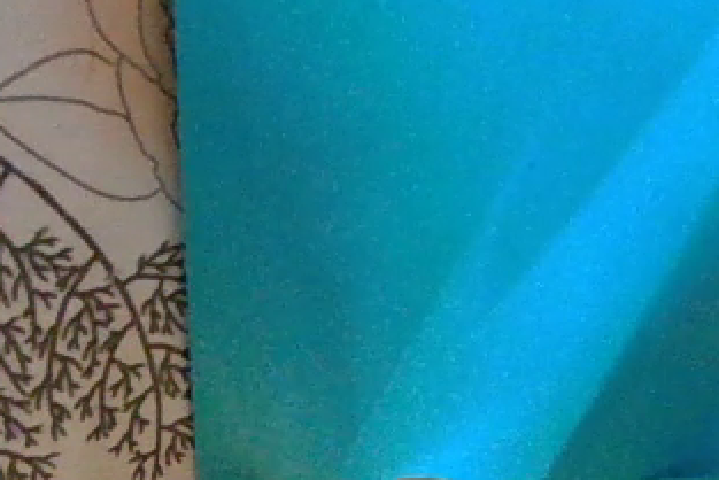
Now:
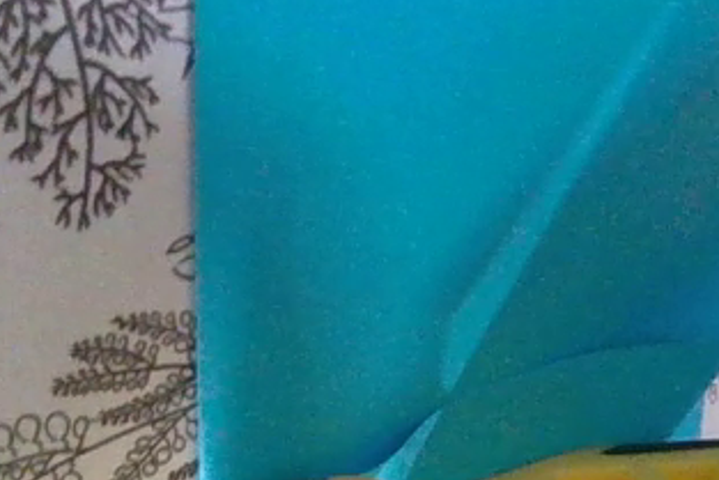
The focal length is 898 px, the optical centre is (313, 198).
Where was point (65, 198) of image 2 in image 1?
[139, 458]
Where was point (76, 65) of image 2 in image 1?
[143, 351]
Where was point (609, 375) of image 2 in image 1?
[668, 479]
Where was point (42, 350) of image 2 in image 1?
out of view
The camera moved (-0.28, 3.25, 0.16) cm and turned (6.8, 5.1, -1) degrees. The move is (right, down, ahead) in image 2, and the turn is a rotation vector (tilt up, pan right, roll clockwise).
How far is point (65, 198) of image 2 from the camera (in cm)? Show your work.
Same point in image 1: (139, 458)
Lens distortion: small
With the camera's turn undone = (139, 458) rotated by (-6.8, -5.1, 1) degrees = (39, 582)
Disparity in y = 582 - 198 = 384 px
Pixels from centre = 582 - 198 = 384 px
Depth = (focal length * move down - pixels from centre * move ahead) / disparity = (898 * 3.25 - 384 * 0.16) / 384 = (2918.5 - 61.44) / 384 = 2857.06 / 384 = 7.4 cm
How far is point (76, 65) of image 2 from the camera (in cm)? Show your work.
Same point in image 1: (143, 351)
Lens distortion: small
With the camera's turn undone = (143, 351) rotated by (-6.8, -5.1, 1) degrees = (49, 464)
Disparity in y = 464 - 65 = 399 px
Pixels from centre = 464 - 198 = 266 px
Depth = (focal length * move down - pixels from centre * move ahead) / disparity = (898 * 3.25 - 266 * 0.16) / 399 = (2918.5 - 42.56) / 399 = 2875.94 / 399 = 7.2 cm
